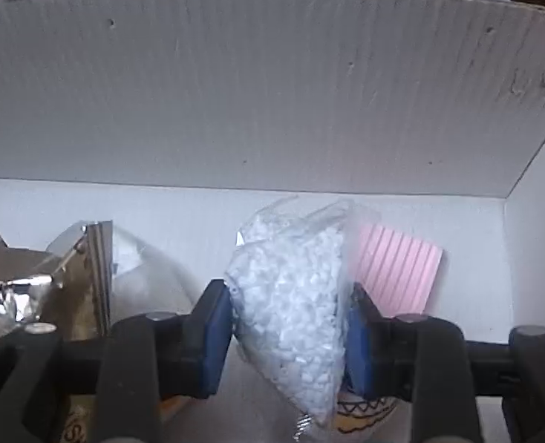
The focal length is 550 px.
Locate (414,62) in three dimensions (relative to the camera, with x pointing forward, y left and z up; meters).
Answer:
(0.153, -0.041, 0.046)

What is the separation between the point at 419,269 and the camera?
0.212m

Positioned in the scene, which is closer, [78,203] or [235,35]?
[235,35]

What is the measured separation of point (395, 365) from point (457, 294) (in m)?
0.117

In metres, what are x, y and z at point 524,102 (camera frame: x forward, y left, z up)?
(0.162, -0.081, 0.037)

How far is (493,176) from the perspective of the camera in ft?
0.673

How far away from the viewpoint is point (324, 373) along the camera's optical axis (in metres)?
0.137

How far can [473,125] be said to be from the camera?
0.580ft

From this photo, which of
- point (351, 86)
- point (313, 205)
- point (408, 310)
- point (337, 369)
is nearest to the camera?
point (337, 369)

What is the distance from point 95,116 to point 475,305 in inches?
6.29

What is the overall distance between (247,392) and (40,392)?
0.420 ft

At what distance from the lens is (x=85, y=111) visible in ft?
0.608

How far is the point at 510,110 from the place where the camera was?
167 mm

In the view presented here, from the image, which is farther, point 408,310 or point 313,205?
point 313,205

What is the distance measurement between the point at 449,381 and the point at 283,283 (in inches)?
2.84

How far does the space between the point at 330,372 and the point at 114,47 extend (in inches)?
4.35

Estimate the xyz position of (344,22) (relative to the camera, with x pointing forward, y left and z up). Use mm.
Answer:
(142, -19, 53)

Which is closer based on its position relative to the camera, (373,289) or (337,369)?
(337,369)

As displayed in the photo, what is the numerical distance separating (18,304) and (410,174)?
0.491 feet

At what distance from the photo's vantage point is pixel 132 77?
168mm

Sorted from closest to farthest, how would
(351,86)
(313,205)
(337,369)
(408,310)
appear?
(337,369) → (351,86) → (408,310) → (313,205)

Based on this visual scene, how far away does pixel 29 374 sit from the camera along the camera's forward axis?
0.253 ft

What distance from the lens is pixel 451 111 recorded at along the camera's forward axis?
0.171m
